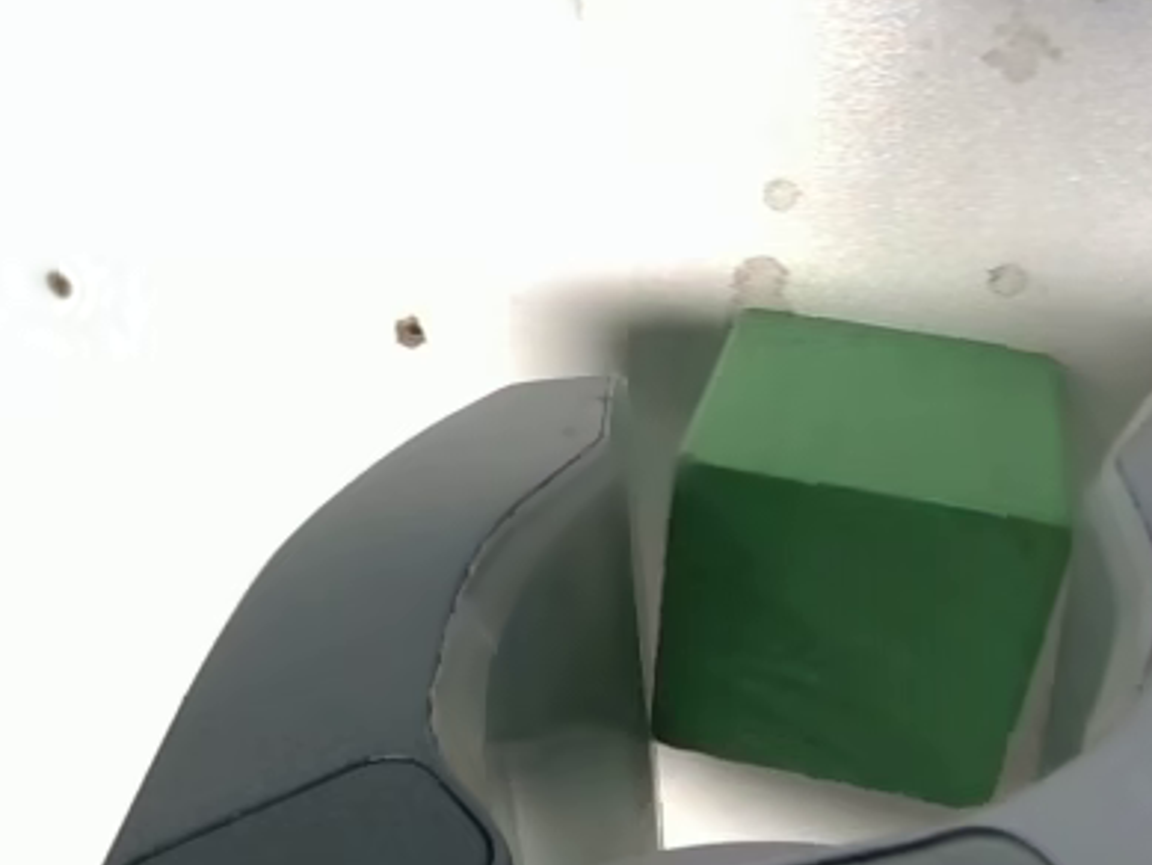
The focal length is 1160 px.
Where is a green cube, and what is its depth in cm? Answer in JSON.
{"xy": [869, 525], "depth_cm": 11.4}
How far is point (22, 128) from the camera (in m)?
0.162
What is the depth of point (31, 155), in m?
0.164
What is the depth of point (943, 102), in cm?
12.9
